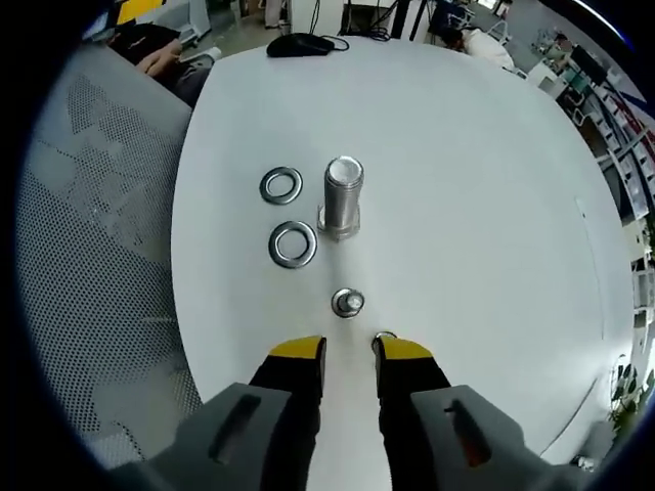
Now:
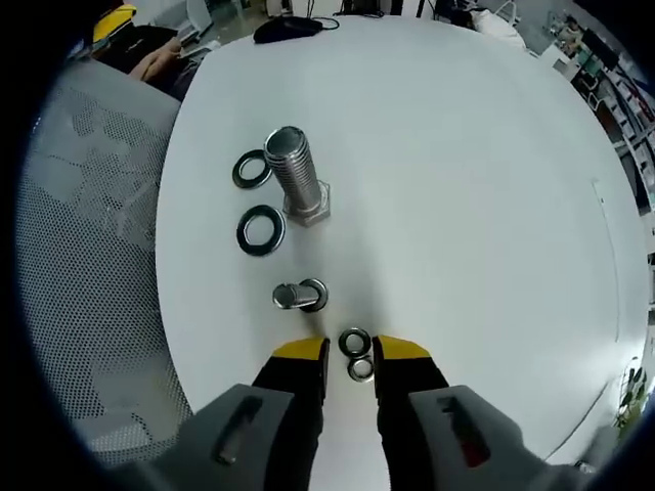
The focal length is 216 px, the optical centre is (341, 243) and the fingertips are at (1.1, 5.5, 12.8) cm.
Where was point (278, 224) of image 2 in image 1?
[310, 239]
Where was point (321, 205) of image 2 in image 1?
[354, 223]
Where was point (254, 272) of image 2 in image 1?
[286, 284]
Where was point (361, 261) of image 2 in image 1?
[381, 273]
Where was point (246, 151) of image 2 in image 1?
[271, 168]
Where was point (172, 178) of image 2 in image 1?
[188, 187]
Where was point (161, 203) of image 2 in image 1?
[176, 211]
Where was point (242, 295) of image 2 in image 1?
[274, 305]
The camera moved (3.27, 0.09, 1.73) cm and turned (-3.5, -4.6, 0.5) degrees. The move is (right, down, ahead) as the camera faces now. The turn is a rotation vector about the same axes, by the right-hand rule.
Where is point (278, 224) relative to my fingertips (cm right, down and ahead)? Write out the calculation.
Match in image 1: (310, 239)
Lens distortion: small
Corrected for the turn = (310, 239) rotated by (3.5, 4.6, -0.5) degrees = (327, 226)
Shift in x = 327 - 278 = 49 px
Pixels from centre = 327 - 341 = -14 px
Depth = (focal length * move right - pixels from centre * move ahead) / shift = (216 * 3.27 - (-14) * 1.73) / 49 = (706.32 - (-24.22)) / 49 = 730.54 / 49 = 14.9 cm
Right of the camera ≈ -4.5 cm
Down from the camera ≈ -1.4 cm
From the fingertips = (right, down, depth) - fingertips = (-4.5, -1.4, 14.9) - (1.1, 5.5, 12.8) = (-5.6, -6.9, 2.1) cm
Is that point where the fingertips would close? no
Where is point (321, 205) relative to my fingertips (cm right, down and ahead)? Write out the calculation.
Match in image 1: (354, 223)
Lens distortion: small
Corrected for the turn = (354, 223) rotated by (3.5, 4.6, -0.5) degrees = (371, 209)
Shift in x = 371 - 321 = 50 px
Pixels from centre = 371 - 341 = 30 px
Depth = (focal length * move right - pixels from centre * move ahead) / shift = (216 * 3.27 - 30 * 1.73) / 50 = (706.32 - 51.9) / 50 = 654.42 / 50 = 13.1 cm
Right of the camera = (x - centre x) * depth / focal length = (321 - 341) * 13.1 / 216 = -1.2 cm
Down from the camera = (y - centre y) * depth / focal length = (205 - 243) * 13.1 / 216 = -2.3 cm
From the fingertips = (right, down, depth) - fingertips = (-1.2, -2.3, 13.1) - (1.1, 5.5, 12.8) = (-2.3, -7.8, 0.3) cm
Is that point where the fingertips would close? no
